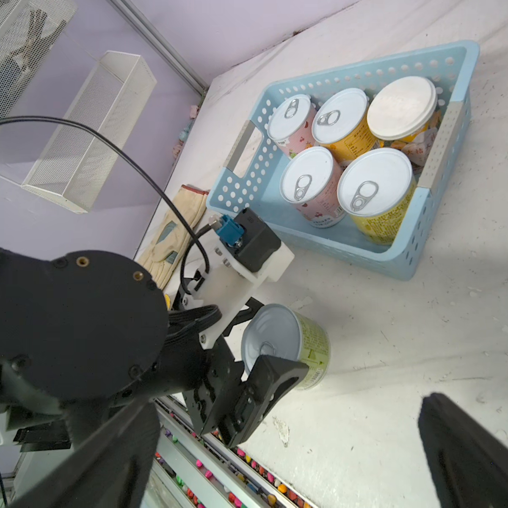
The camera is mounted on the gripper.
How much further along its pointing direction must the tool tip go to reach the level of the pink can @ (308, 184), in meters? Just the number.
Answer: 0.273
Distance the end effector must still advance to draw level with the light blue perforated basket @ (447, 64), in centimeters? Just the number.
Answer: 26.5
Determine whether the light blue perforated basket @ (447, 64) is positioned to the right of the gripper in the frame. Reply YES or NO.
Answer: YES
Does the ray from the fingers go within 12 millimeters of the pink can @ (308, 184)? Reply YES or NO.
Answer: NO
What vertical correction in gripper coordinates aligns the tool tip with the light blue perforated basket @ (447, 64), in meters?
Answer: up by 0.114
